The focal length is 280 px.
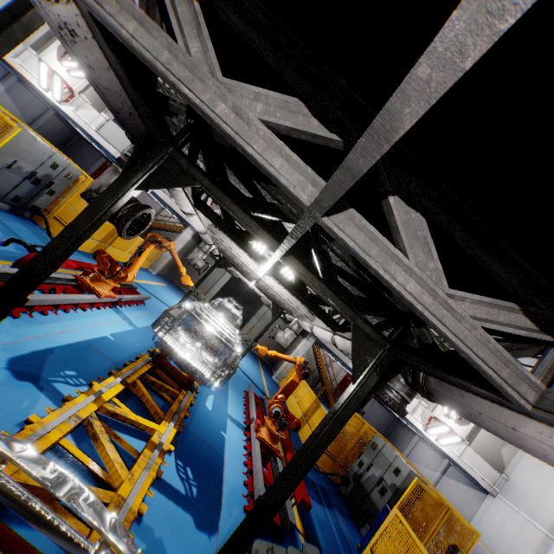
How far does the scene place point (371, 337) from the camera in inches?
152

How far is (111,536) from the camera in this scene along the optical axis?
1811 millimetres

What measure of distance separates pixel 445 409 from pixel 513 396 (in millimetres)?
30404

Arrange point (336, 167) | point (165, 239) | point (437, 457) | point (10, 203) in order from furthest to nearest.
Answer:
point (437, 457)
point (10, 203)
point (165, 239)
point (336, 167)

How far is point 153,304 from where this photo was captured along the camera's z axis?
37.4 ft

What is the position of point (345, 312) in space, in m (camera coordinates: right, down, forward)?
(0.96, 0.50, 3.85)

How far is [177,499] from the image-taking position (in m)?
3.85

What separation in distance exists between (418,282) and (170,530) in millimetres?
4084

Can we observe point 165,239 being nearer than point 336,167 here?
No

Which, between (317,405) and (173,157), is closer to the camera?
(173,157)

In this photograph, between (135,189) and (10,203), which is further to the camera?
(10,203)

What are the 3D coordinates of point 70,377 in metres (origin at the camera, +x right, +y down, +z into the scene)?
(-3.19, 1.56, 4.28)

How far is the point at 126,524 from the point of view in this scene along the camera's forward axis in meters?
2.79

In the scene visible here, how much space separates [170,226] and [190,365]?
2257cm

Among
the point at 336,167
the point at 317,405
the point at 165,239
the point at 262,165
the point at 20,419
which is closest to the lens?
the point at 262,165

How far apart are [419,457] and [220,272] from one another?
24.7m

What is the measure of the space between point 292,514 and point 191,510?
6.71 ft

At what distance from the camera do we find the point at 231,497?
187 inches

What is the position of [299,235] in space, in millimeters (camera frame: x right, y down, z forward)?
(188, -350, 2359)

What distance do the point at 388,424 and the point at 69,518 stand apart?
34389 mm

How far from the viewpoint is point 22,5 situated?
21.8 ft

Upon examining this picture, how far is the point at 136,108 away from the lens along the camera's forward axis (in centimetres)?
289

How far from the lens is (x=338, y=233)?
1.77 metres
